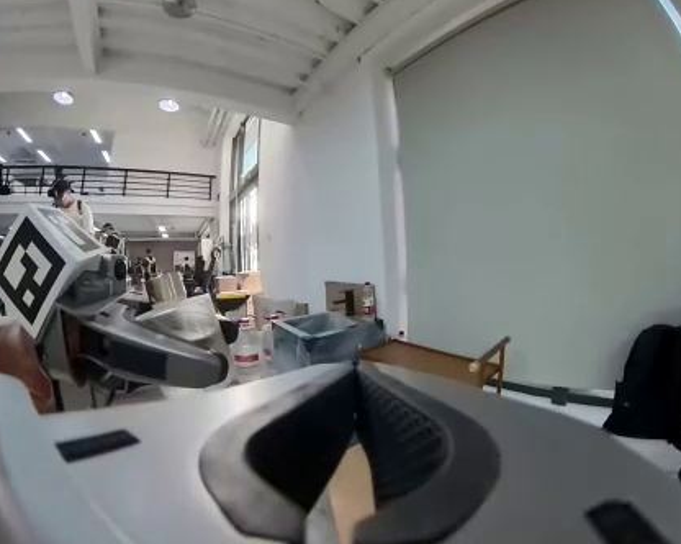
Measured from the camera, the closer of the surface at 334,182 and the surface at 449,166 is the surface at 449,166.
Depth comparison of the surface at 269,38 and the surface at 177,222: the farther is the surface at 177,222.
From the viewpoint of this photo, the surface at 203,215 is 6.81 m away.
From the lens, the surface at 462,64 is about 1.11 m away.
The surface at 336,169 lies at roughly 1.89 m from the camera.
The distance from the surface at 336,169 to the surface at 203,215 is 6.45 m.
